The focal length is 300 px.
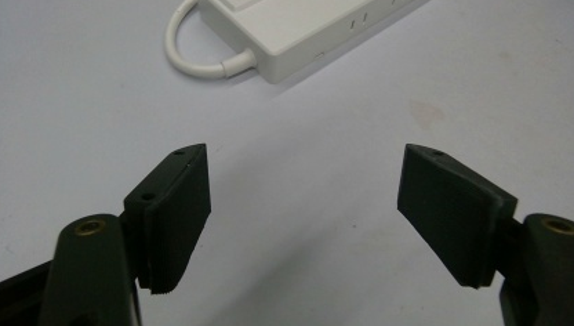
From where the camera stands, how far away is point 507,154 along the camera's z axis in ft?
0.576

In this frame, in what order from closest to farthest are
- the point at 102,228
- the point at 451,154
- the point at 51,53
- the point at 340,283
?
the point at 102,228 < the point at 340,283 < the point at 451,154 < the point at 51,53

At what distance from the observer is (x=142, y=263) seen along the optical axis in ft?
0.237

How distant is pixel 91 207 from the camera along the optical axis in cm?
15.1

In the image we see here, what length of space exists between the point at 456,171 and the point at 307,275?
0.085 meters

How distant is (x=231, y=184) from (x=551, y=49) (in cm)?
24.9

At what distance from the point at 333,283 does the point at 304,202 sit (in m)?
0.042

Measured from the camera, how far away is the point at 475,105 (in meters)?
0.190

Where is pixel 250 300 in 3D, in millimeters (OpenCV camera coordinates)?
(-16, 62, 134)

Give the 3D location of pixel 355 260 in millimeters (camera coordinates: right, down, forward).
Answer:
(33, 47, 144)

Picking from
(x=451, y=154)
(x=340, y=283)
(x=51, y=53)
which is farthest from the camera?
(x=51, y=53)

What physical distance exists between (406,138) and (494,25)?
0.135 m

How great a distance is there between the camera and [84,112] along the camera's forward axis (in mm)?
178

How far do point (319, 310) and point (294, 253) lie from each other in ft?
0.088

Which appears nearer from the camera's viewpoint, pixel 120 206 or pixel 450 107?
pixel 120 206

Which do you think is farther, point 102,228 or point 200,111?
point 200,111

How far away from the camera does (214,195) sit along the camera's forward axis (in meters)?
0.157

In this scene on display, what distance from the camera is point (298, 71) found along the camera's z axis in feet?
0.645

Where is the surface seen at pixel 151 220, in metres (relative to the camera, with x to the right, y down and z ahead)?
(-0.032, 0.013, 0.069)

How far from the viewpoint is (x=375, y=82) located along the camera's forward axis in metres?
0.195

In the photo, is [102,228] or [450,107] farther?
[450,107]

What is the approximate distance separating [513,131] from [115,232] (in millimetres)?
215

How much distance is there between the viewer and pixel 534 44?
0.719ft
